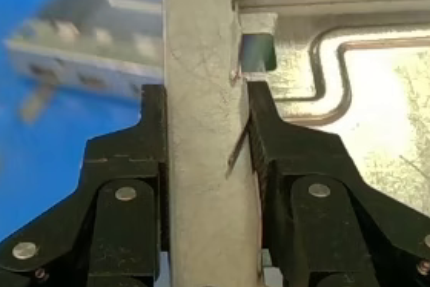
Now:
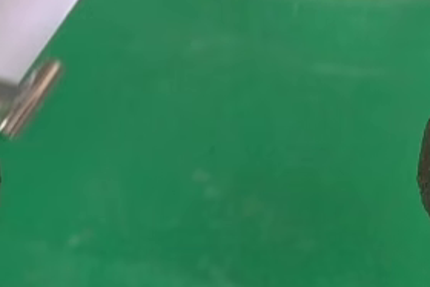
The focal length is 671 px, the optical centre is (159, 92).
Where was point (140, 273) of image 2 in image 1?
out of view
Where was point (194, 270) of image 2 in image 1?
out of view
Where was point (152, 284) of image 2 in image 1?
out of view
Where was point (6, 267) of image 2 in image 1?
out of view
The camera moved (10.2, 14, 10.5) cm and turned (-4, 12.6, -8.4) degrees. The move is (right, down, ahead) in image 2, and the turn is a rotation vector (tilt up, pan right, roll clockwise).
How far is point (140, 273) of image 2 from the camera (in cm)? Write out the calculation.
Same point in image 1: out of view, so can't triangulate
Estimated depth ≈ 34.7 cm
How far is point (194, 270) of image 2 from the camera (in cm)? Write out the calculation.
Same point in image 1: out of view, so can't triangulate
Estimated depth ≈ 34.6 cm
